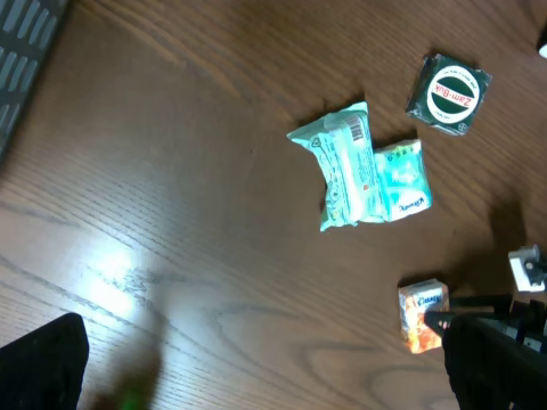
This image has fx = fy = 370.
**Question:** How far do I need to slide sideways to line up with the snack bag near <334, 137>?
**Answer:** I'd say 0.067 meters to the right.

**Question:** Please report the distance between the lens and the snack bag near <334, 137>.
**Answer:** It's about 0.345 meters away.

